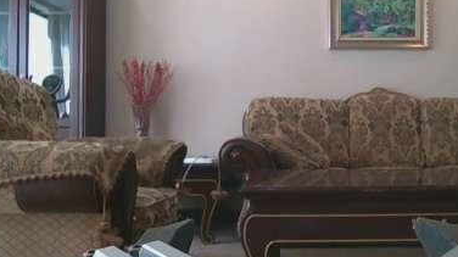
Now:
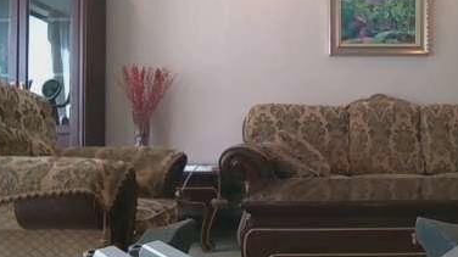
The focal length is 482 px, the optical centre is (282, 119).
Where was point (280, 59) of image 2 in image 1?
[280, 52]
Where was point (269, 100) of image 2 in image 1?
[269, 94]
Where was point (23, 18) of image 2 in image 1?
[23, 11]
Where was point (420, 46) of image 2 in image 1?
[420, 40]
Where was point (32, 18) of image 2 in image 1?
[32, 13]
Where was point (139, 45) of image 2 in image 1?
[139, 39]
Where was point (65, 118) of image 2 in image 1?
[65, 114]
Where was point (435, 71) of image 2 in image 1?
[435, 65]
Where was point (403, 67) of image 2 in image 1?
[403, 61]
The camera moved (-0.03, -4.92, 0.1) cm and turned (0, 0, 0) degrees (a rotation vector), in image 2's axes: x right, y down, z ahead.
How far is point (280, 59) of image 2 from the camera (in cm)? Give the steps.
Match in image 1: (280, 52)
Lens distortion: small
Without the rotation = (280, 52) rotated by (0, 0, 0) degrees = (280, 52)
Disparity in y = 52 - 59 = -7 px, too small to triangulate
Estimated depth ~ 374.4 cm
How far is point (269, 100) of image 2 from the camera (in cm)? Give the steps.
Match in image 1: (269, 94)
Lens distortion: small
Without the rotation = (269, 94) rotated by (0, 0, 0) degrees = (269, 94)
Disparity in y = 94 - 100 = -6 px, too small to triangulate
Estimated depth ~ 373.3 cm
